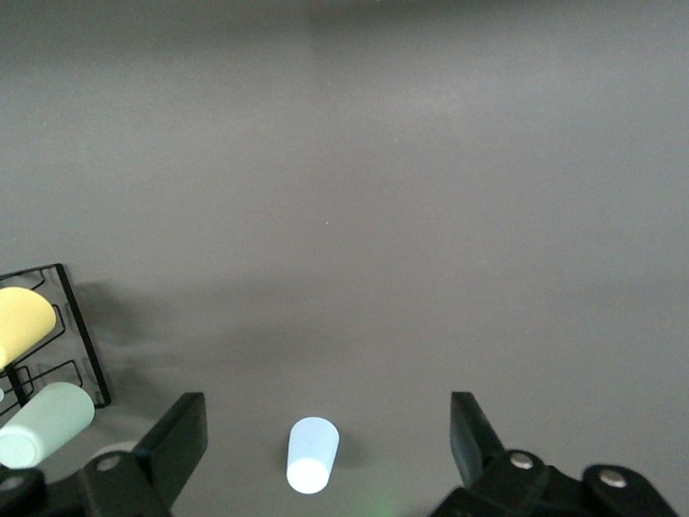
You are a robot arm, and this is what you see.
Find the true width of the blue cup. Round it.
7 cm

Please tell me how long the blue cup is. Round it.
10 cm

